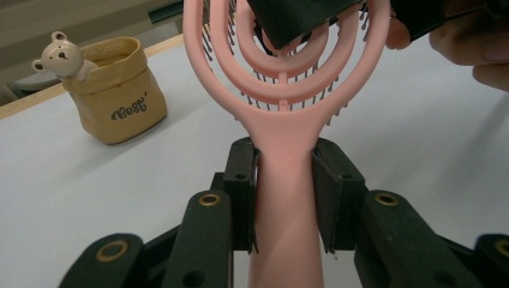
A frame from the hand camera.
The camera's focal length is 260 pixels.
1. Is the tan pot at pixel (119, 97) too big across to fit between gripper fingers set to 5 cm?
Yes.
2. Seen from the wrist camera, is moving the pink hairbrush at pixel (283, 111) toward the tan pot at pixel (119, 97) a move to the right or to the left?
Left.
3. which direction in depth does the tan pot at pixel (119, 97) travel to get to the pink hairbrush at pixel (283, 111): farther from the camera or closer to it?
Closer.
